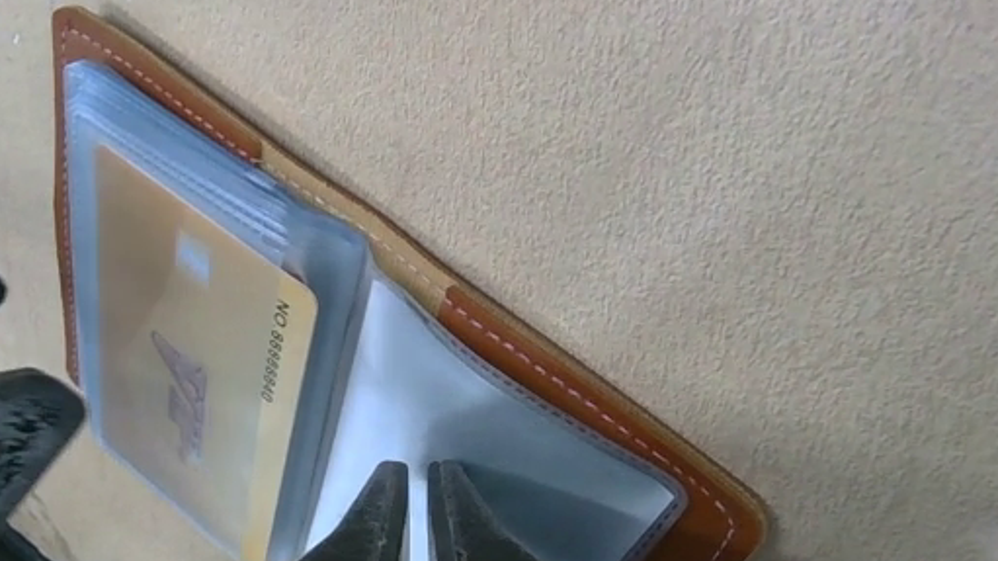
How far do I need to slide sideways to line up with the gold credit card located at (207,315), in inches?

left: 1.5

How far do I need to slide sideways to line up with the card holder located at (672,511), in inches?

right: 1.4

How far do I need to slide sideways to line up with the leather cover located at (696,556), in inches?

right: 1.6

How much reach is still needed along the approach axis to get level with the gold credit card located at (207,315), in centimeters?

2.8

